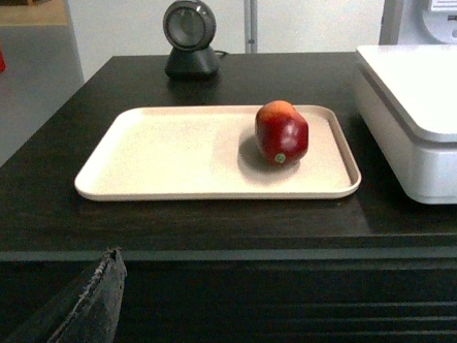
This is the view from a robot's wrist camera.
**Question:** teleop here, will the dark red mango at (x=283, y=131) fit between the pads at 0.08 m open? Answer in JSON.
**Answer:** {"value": true}

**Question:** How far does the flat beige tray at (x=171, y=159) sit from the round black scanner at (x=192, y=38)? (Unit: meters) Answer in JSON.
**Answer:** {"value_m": 0.312}

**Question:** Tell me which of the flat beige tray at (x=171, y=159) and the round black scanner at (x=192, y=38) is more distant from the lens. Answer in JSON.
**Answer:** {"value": "round black scanner"}

